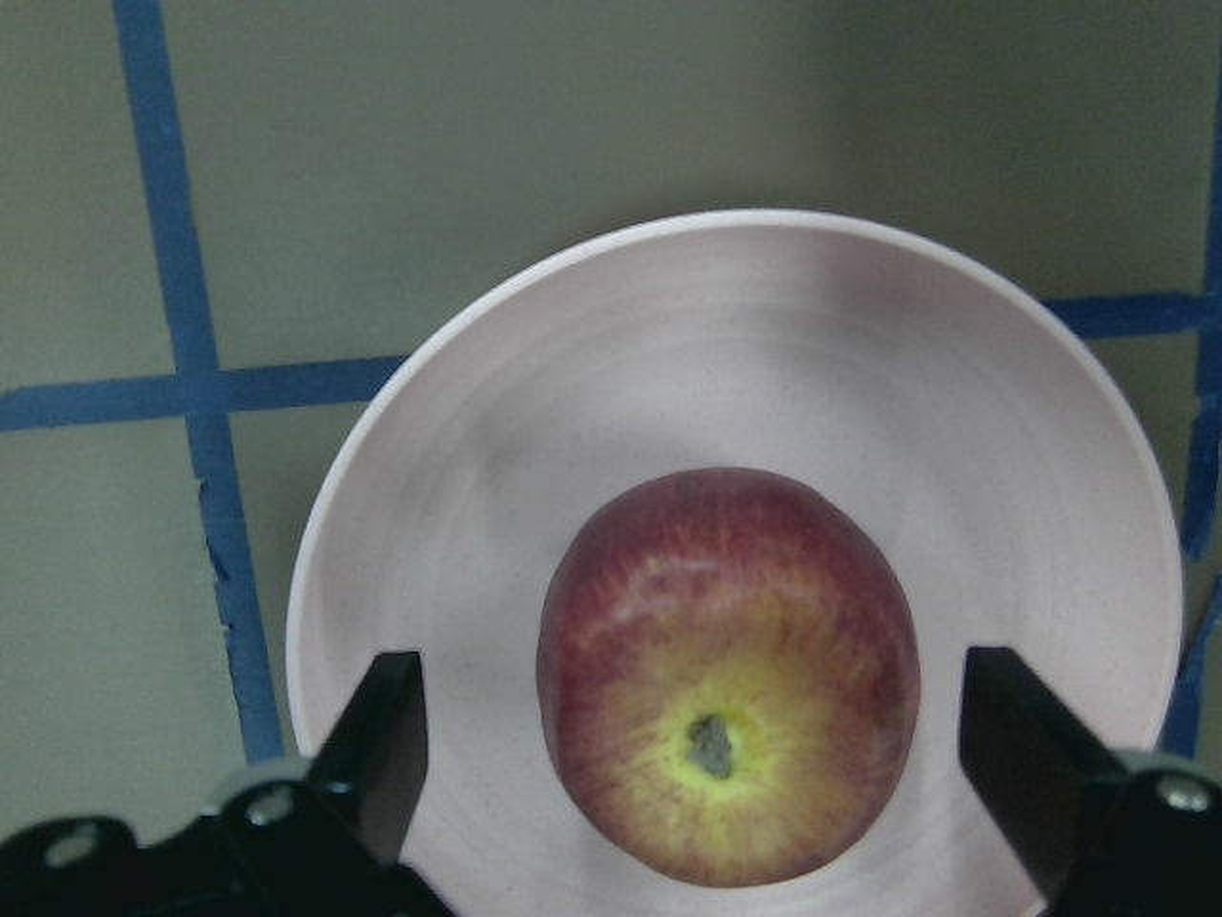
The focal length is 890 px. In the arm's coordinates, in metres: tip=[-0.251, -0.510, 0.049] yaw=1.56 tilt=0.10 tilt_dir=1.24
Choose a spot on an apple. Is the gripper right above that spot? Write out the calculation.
Apple: at (726, 698)
Where the gripper would land: (691, 672)
Gap right in the image ~ 0.004 m
Gap up in the image ~ 0.000 m
Image right, in the arm's axes = (cos(yaw), sin(yaw)) = (cos(1.56), sin(1.56)) = (0.011, 1.000)
Image up, in the arm's axes = (-sin(yaw), cos(yaw)) = (-1.000, 0.011)
Move = gap right * image right + gap up * image up = 0.004 * (0.011, 1.000) + 0.000 * (-1.000, 0.011) = (0.000, 0.004) m
Goal = tip + move = (-0.251, -0.510) + (0.000, 0.004) = (-0.251, -0.506) m
Distance to move = sqrt(0.000**2 + 0.004**2) = 0.004 m
Lined up (within 0.02 m)? 0.004 < 0.02, so yes
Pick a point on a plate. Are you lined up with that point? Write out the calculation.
Plate: at (764, 325)
Where the gripper would land: (691, 672)
Gap right in the image ~ 0.022 m
Gap up in the image ~ 0.056 m
Image right, in the arm's axes = (cos(yaw), sin(yaw)) = (cos(1.56), sin(1.56)) = (0.011, 1.000)
Image up, in the arm's axes = (-sin(yaw), cos(yaw)) = (-1.000, 0.011)
Move = gap right * image right + gap up * image up = 0.022 * (0.011, 1.000) + 0.056 * (-1.000, 0.011) = (-0.056, 0.023) m
Goal = tip + move = (-0.251, -0.510) + (-0.056, 0.023) = (-0.307, -0.487) m
Distance to move = sqrt((-0.056)**2 + 0.023**2) = 0.061 m
Lined up (within 0.02 m)? 0.061 >= 0.02, so no
